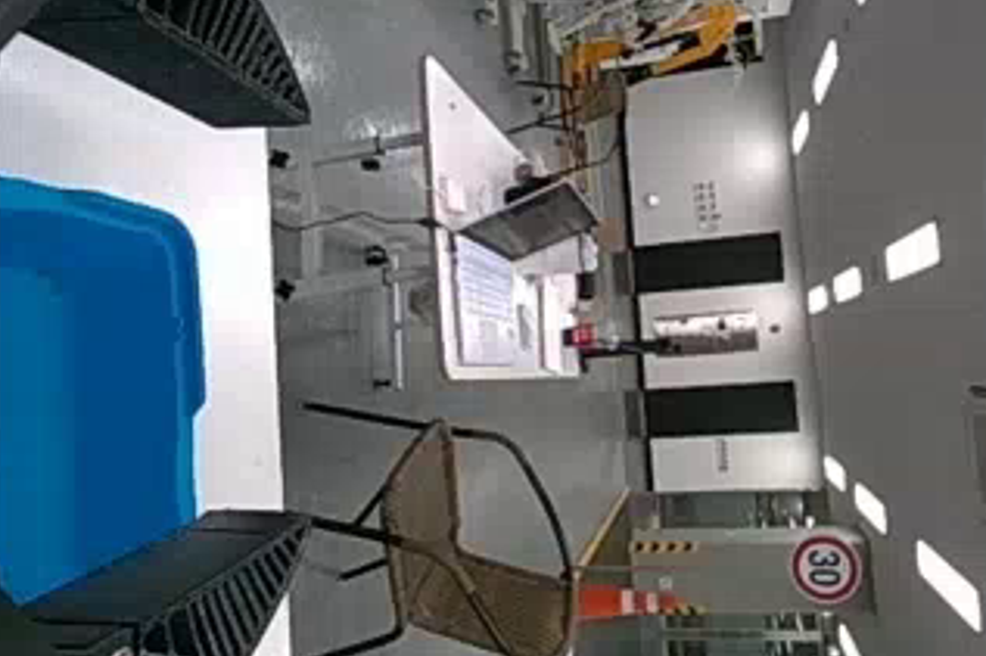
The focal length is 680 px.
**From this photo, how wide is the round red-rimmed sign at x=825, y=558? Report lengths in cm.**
Maybe 43.9 cm.

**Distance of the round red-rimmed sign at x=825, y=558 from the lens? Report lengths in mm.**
Somewhere near 4432 mm.

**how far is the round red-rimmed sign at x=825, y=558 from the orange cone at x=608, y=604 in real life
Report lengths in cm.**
Looks like 147.5 cm.

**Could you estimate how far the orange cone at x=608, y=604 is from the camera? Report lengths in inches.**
Roughly 179.1 in.

